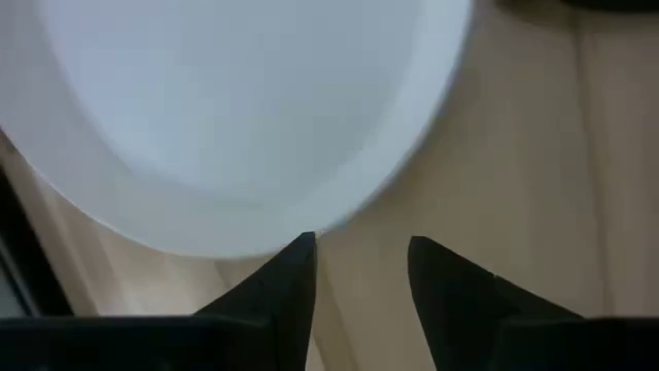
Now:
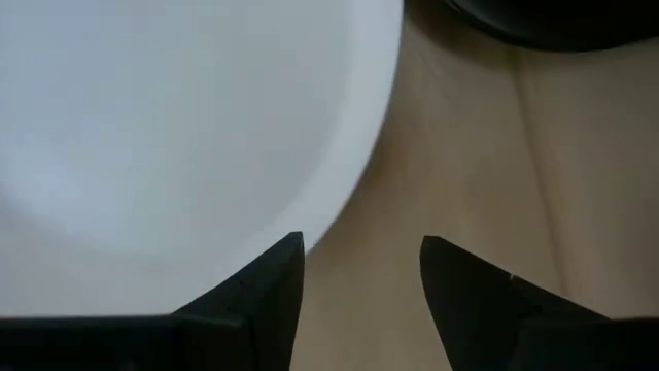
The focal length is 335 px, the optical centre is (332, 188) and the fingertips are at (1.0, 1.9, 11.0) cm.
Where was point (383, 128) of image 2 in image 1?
[446, 90]
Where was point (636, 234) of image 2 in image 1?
out of view
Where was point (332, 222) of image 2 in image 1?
[382, 182]
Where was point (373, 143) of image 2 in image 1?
[433, 109]
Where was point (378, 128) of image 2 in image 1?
[440, 94]
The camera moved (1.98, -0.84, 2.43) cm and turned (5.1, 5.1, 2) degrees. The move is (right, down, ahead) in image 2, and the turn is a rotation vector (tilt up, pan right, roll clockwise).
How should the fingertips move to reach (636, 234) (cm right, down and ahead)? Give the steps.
Match in image 1: out of view, so can't triangulate
Depth: about 14.9 cm
Right of the camera: about 13.8 cm
Down from the camera: about 2.1 cm
From the fingertips = (right, down, depth) - fingertips = (13.8, 2.1, 14.9) - (1.0, 1.9, 11.0) = (12.8, 0.2, 3.9) cm
If I closed now, would that point be between the fingertips? no
